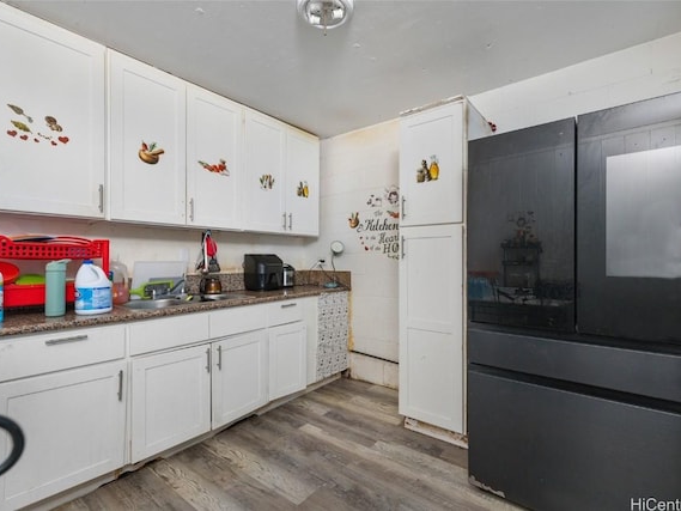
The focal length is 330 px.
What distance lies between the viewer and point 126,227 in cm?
225

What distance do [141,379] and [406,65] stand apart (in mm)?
2392

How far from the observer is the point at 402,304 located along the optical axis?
2261 millimetres

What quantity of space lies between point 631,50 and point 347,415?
2.95 m

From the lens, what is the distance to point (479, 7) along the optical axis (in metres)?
1.63

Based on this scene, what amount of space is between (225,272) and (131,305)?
0.79 m

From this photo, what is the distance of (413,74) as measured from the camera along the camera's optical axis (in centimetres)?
220

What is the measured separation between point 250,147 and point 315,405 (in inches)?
83.0

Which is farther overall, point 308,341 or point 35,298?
point 308,341

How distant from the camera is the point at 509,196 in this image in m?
1.55

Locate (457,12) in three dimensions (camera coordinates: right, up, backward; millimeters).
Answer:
(593, 1227, -1656)

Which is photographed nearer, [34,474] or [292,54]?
[34,474]

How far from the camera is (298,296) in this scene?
2625 millimetres

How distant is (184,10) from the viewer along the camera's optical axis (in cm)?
166

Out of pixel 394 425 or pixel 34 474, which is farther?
pixel 394 425

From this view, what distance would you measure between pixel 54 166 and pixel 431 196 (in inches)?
83.9

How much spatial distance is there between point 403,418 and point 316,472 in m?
0.81

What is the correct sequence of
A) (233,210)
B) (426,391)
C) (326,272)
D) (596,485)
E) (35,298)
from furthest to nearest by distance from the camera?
1. (326,272)
2. (233,210)
3. (426,391)
4. (35,298)
5. (596,485)

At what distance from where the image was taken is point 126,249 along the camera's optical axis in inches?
88.7

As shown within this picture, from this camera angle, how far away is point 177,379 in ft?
6.24

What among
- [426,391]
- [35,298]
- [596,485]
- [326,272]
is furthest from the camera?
[326,272]

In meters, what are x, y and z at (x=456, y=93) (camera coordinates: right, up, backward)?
(0.87, 1.20, -2.44)

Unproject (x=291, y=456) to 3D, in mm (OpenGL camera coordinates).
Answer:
(-284, -1168, -1924)
